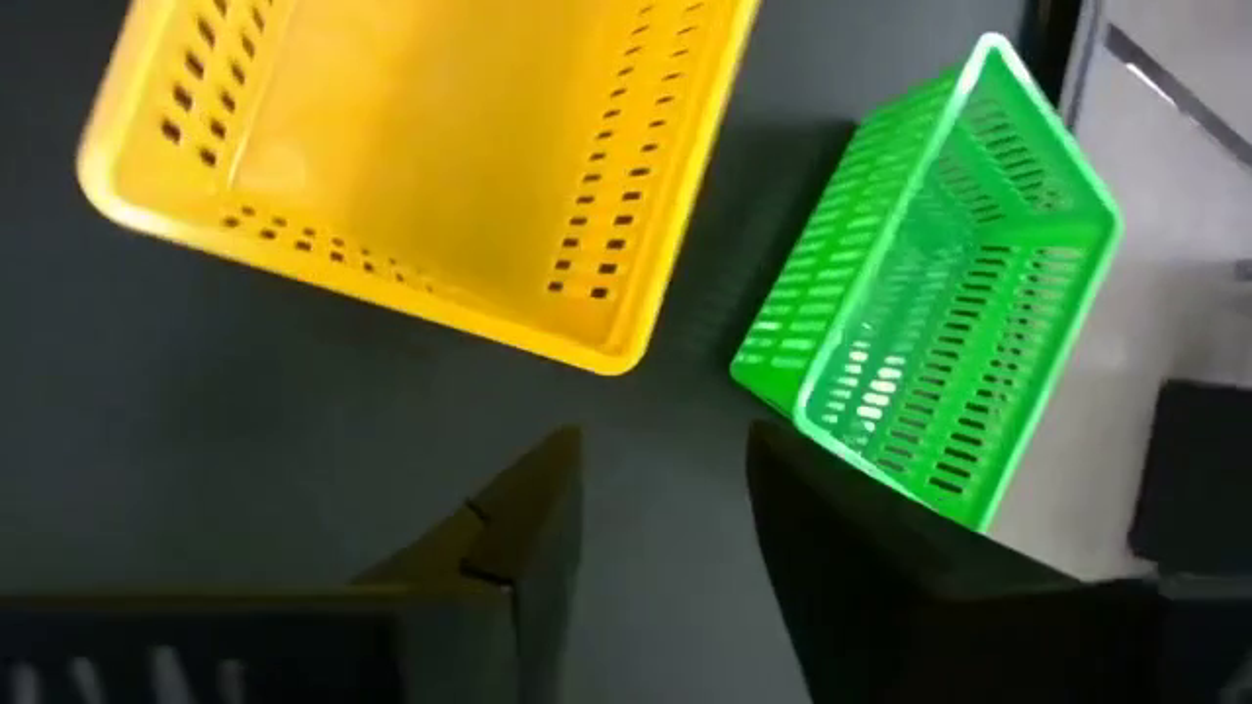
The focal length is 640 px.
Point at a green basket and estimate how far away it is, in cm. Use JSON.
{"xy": [914, 331], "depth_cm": 29.1}
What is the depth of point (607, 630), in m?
0.232
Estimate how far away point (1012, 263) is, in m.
0.284
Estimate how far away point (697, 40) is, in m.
0.169
